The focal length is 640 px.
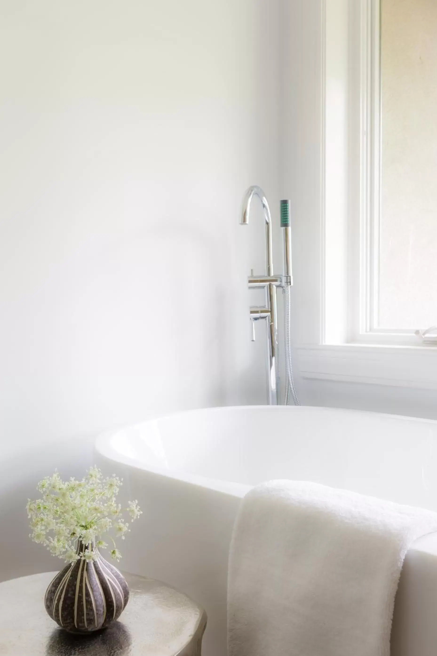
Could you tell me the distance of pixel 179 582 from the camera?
3.87 feet

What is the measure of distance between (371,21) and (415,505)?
1685 mm

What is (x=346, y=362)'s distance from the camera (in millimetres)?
2124

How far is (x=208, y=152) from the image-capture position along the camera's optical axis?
2115mm

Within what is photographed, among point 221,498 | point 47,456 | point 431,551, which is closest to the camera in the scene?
point 431,551

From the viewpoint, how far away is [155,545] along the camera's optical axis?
1217mm

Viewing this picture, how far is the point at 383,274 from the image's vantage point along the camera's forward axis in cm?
229

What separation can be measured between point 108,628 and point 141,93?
1.49 metres

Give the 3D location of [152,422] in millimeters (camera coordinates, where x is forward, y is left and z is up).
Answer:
(1780, 185, -265)

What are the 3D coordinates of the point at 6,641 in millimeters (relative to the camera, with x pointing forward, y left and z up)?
(929, 310, -458)

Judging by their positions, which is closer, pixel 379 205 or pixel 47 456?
pixel 47 456

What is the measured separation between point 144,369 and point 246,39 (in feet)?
4.00

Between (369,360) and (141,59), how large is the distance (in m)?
1.16

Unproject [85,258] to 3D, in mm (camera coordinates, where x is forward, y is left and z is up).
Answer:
(1764, 370, 193)

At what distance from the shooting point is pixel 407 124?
2.21m

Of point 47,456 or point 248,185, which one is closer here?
point 47,456

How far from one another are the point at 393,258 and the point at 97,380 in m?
1.14

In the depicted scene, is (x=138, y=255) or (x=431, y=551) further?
(x=138, y=255)

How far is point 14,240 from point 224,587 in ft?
3.23

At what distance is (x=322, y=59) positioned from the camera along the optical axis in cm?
221

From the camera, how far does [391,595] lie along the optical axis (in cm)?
82

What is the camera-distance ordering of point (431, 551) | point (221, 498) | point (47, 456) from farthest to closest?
point (47, 456) → point (221, 498) → point (431, 551)

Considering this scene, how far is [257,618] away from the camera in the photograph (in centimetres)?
98
